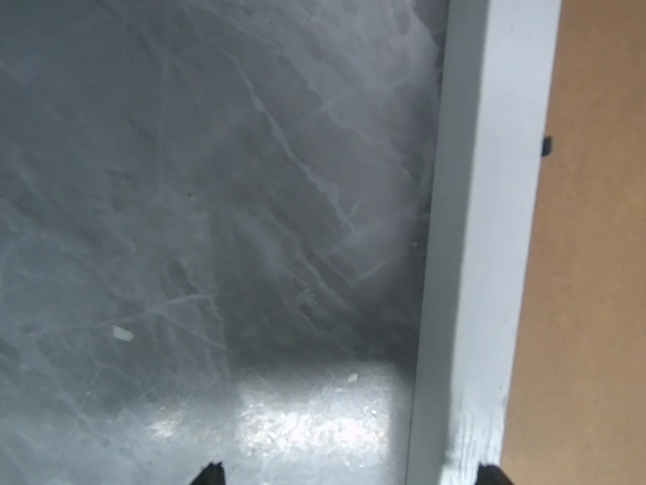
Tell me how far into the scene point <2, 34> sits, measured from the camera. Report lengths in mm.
104
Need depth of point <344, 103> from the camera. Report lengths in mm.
111
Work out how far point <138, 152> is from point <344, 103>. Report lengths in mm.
57
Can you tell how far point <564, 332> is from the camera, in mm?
121
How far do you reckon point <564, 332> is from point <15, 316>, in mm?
167
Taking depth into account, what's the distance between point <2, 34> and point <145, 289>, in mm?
67
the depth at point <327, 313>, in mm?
117
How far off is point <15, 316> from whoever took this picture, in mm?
110
